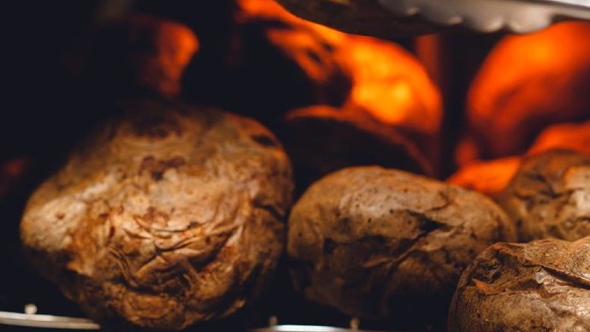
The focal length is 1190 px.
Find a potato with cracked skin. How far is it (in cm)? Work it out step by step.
Pixel: (163, 216)
Edge pixels: (30, 257), (292, 178)
Apparent size = √((292 − 30)² + (257 − 178)²) = 274 px
Real size ≈ 9.8 cm
Depth = focal length × real size / apparent size = 1190 × 9.8 / 274 = 42.6 cm
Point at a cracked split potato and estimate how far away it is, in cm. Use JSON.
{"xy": [579, 322], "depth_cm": 37.0}
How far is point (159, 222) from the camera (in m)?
0.42
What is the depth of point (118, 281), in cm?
42.0
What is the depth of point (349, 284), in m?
0.43
